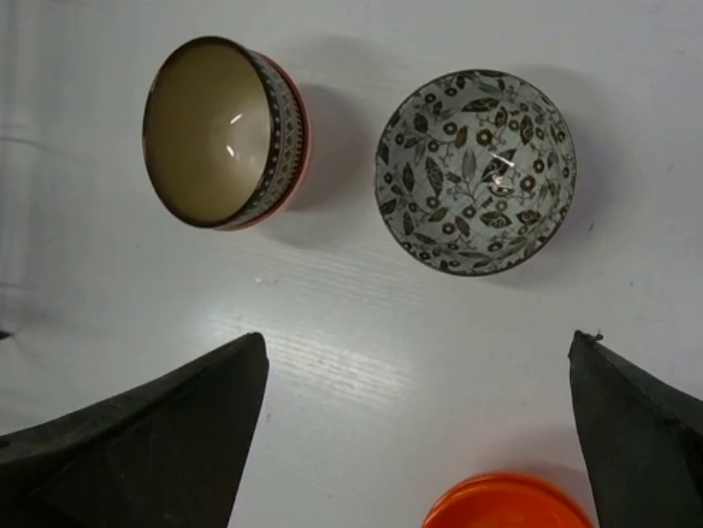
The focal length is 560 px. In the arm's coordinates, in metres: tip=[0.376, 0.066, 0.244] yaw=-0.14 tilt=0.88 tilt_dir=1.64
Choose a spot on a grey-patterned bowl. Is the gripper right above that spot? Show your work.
Grey-patterned bowl: at (475, 154)
Spot straight below the gripper: (515, 299)
Error right in the image ≈ -0.026 m
Error up in the image ≈ 0.095 m
Image right, in the arm's axes = (cos(yaw), sin(yaw)) = (cos(-0.14), sin(-0.14)) = (0.990, -0.140)
Image up, in the arm's axes = (-sin(yaw), cos(yaw)) = (0.140, 0.990)
Move = error right · image right + error up · image up = -0.026 · (0.990, -0.140) + 0.095 · (0.140, 0.990) = (-0.012, 0.098) m
Target = tip + move = (0.376, 0.066) + (-0.012, 0.098) = (0.364, 0.164) m
Distance to move = √((-0.012)² + 0.098²) = 0.099 m
Lined up (within 0.02 m)? 0.099 ≥ 0.02, so no
